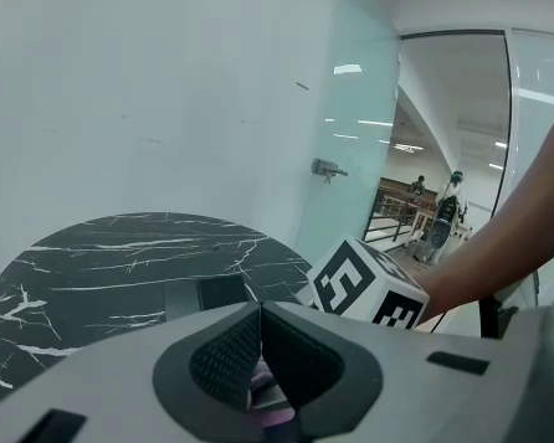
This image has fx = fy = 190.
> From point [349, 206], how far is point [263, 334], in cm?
134.8
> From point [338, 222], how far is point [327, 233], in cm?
13.3
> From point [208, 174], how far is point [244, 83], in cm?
42.7
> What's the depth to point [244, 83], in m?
0.682
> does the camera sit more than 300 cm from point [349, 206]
no
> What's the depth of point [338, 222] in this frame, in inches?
51.0
